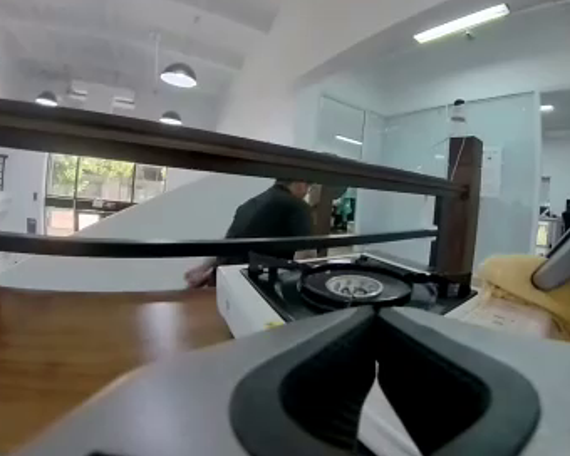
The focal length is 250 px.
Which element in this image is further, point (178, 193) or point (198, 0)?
point (198, 0)

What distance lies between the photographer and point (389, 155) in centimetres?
389.9

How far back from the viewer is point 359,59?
2014 millimetres

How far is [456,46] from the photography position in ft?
8.197

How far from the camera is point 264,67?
379.9 cm

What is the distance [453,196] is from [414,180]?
1.286 ft

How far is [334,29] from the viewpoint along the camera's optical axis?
6.678ft

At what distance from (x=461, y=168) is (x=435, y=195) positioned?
14.04 inches

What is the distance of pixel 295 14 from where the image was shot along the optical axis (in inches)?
112.96

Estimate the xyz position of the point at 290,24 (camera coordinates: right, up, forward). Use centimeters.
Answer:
(-10.7, 282.2, 297.0)

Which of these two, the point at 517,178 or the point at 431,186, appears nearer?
the point at 431,186

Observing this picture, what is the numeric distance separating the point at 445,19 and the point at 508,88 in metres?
1.892

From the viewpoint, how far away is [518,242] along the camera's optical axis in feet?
7.074

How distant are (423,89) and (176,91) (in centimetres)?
586.6

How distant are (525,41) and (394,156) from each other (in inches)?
104.32

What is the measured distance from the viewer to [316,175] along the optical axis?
636mm

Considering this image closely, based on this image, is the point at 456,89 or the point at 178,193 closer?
the point at 178,193

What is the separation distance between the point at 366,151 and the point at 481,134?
6.339 ft

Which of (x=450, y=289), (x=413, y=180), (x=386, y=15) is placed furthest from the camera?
(x=386, y=15)

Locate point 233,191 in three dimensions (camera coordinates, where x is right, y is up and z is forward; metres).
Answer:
(-0.433, 0.294, 2.198)

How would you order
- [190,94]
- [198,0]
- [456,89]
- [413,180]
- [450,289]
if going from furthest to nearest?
1. [190,94]
2. [198,0]
3. [456,89]
4. [413,180]
5. [450,289]

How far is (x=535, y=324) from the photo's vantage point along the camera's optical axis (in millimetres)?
155

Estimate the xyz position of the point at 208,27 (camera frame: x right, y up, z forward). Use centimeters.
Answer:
(-162.3, 345.1, 388.9)
